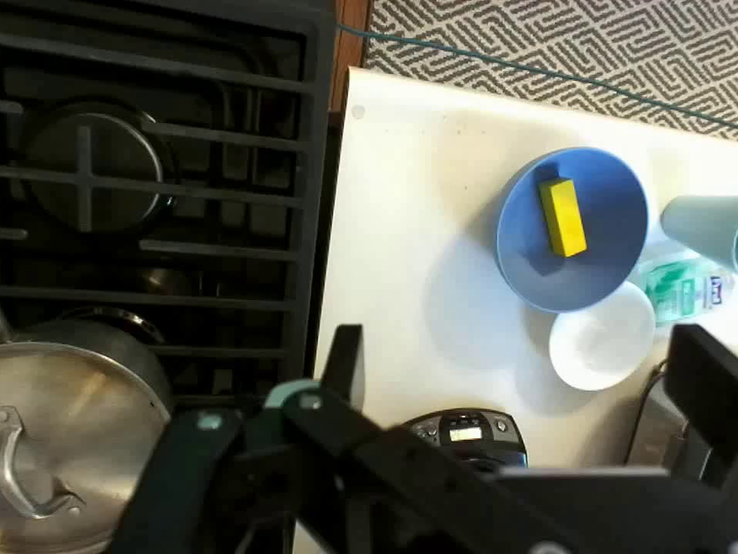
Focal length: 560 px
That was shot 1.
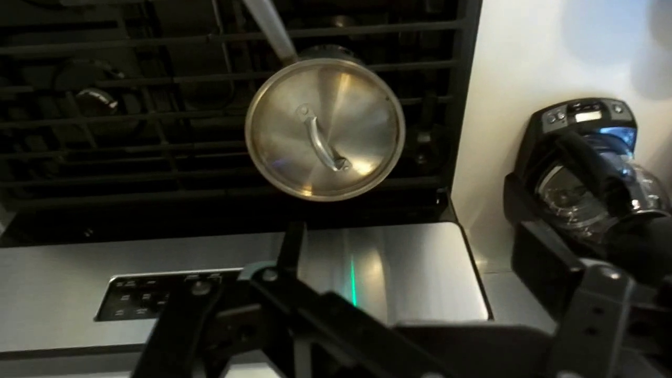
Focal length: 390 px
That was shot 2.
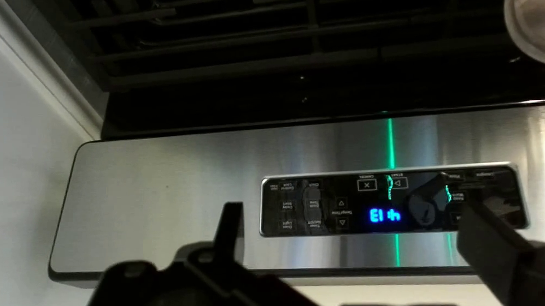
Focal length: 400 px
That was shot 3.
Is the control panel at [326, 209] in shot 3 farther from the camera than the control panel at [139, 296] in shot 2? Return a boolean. false
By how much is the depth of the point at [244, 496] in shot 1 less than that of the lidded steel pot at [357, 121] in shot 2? 34.9 cm
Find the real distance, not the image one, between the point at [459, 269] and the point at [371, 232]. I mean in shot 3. approximately 8.5 cm
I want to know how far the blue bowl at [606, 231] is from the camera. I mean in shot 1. approximately 55.8 cm
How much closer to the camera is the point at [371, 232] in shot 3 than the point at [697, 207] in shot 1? 15.4 cm
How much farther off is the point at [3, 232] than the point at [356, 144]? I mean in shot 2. approximately 15.1 cm
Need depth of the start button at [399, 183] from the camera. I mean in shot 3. approximately 40.7 cm
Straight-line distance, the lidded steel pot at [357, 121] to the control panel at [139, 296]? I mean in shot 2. approximately 37.1 cm
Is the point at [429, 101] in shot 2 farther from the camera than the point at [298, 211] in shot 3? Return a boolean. true
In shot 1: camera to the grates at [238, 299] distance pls approximately 53.7 cm
